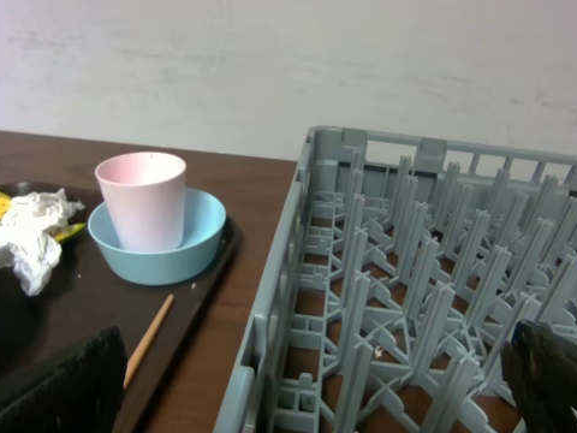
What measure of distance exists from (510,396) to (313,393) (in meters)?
0.14

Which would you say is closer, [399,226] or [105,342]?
[105,342]

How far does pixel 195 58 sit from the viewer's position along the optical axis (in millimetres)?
560

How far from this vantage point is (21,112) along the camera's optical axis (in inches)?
24.89

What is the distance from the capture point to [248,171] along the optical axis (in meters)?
0.57

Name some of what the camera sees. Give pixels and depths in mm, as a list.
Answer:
- stick (149, 340): 293 mm
- rack (445, 289): 235 mm
- cup (143, 197): 323 mm

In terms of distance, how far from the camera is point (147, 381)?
0.870 feet

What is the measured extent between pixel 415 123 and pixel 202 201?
0.34m

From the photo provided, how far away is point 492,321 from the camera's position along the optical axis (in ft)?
1.09

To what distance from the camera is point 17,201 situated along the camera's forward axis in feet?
1.28

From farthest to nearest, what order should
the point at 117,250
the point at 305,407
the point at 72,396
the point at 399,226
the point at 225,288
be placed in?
the point at 399,226 > the point at 225,288 > the point at 117,250 > the point at 305,407 > the point at 72,396

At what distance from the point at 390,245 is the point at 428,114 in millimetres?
257

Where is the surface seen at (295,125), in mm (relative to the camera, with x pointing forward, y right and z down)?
(590, 11, -137)

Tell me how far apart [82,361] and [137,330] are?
241 mm

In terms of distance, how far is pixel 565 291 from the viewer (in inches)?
10.09

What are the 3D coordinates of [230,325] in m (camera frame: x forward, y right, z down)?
(0.314, -0.046, 0.087)

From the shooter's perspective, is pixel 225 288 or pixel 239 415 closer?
pixel 239 415

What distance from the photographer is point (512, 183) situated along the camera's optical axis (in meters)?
0.46
